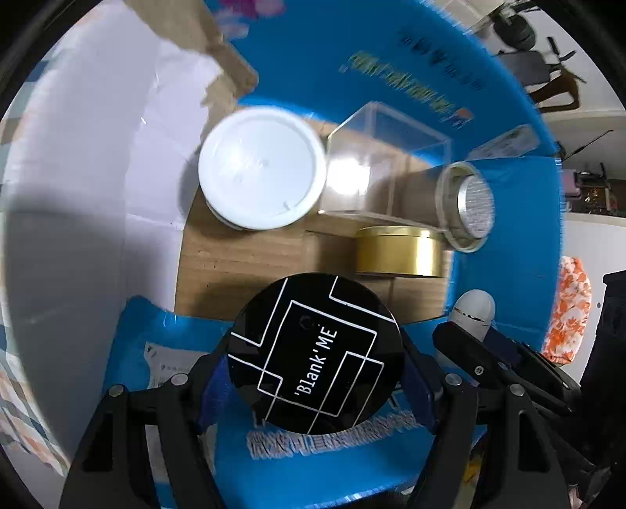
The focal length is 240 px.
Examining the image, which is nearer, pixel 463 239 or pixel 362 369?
pixel 362 369

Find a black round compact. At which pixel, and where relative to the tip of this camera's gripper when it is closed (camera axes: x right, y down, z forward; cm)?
(317,345), offset (0.1, -0.4, -4.0)

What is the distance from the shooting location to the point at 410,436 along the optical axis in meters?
0.109

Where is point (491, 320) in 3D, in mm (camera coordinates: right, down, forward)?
(109, 33, 117)

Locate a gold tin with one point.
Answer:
(399, 251)

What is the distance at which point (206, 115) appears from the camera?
0.319 ft

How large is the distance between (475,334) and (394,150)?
5.36 inches

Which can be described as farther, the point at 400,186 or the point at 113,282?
the point at 400,186

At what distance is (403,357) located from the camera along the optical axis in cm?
9.3

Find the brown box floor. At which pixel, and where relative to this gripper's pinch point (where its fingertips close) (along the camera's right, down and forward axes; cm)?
(243, 259), offset (-4.1, -3.9, 0.2)

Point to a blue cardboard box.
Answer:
(391, 47)

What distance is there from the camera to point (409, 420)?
12.0 centimetres

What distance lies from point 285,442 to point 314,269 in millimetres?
102

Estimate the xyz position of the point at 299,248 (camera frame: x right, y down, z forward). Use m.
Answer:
(-0.009, -0.011, 0.143)

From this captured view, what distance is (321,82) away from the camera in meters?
0.107

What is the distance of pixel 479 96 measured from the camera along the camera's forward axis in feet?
0.310

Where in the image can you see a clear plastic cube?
(387,168)

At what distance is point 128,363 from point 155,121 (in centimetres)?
11.5

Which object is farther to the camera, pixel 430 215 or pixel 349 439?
pixel 430 215

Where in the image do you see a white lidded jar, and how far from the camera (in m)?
(262, 168), 0.092 m

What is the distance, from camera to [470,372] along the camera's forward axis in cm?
10.3

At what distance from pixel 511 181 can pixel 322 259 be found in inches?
7.63

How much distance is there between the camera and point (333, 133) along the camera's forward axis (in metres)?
0.137
